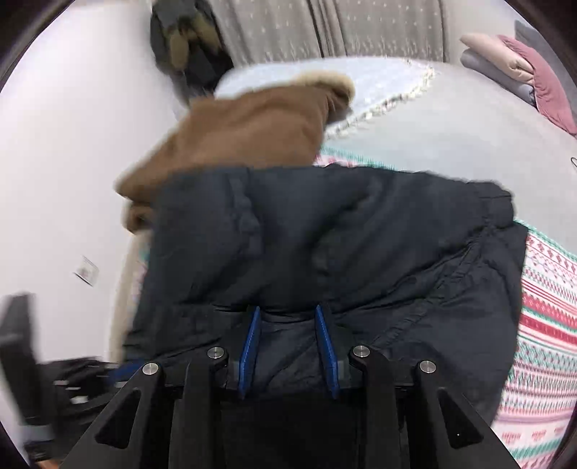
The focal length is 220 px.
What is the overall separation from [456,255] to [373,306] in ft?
0.239

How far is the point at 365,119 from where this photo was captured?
1.338 feet

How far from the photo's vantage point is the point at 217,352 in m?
0.074

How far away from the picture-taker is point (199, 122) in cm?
27.2

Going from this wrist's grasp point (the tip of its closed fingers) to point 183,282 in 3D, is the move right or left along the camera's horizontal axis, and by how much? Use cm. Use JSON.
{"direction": "left", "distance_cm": 6.3}

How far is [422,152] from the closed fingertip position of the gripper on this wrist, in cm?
38.2

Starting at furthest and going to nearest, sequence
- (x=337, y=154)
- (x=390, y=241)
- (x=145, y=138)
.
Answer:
(x=145, y=138)
(x=337, y=154)
(x=390, y=241)

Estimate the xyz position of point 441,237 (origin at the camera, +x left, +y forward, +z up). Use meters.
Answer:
(-0.098, 0.119, 0.008)

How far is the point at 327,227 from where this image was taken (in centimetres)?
12.4

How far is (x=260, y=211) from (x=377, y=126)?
0.408 meters

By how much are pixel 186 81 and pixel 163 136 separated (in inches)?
21.24

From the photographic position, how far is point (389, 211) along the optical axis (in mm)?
123

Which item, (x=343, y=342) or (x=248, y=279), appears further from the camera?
(x=248, y=279)

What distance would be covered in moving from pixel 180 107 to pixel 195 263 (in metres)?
1.909

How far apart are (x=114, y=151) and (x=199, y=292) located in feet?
4.199

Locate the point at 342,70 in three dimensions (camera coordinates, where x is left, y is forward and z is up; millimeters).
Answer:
(-209, 643, 710)

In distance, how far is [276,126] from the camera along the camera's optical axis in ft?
0.852

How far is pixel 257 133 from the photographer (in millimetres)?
254

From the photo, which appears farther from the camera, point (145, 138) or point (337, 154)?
point (145, 138)

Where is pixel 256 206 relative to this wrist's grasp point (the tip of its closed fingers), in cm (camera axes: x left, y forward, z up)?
(2.1, 0.0, 6.2)

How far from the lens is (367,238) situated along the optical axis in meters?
0.120

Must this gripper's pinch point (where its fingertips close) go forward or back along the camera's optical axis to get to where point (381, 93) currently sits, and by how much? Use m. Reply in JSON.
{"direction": "forward", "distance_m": 0.349}

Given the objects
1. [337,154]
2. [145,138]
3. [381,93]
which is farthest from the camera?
[145,138]

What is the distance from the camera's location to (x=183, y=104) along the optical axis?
1396mm

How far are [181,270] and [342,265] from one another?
93 mm

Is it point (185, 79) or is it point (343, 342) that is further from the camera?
point (185, 79)

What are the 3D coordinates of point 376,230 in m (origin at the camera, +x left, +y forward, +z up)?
(-0.050, 0.120, 0.011)
